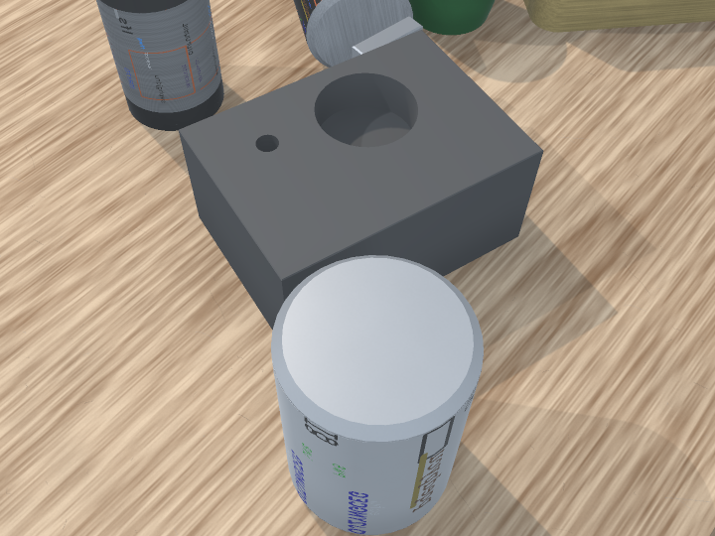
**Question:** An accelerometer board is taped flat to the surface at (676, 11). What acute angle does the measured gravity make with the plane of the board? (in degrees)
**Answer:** 0

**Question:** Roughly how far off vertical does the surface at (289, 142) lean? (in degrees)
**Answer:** 90

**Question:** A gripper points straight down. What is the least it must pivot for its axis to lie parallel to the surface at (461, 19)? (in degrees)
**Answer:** 11

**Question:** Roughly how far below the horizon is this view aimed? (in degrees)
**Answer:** 55

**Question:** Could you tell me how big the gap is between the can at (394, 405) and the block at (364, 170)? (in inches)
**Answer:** 1.0

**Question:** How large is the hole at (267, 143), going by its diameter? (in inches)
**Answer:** 0.4

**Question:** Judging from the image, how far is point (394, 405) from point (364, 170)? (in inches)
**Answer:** 5.7

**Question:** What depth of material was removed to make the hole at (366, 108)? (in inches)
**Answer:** 0.9

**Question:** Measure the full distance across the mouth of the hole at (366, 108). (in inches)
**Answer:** 2.0

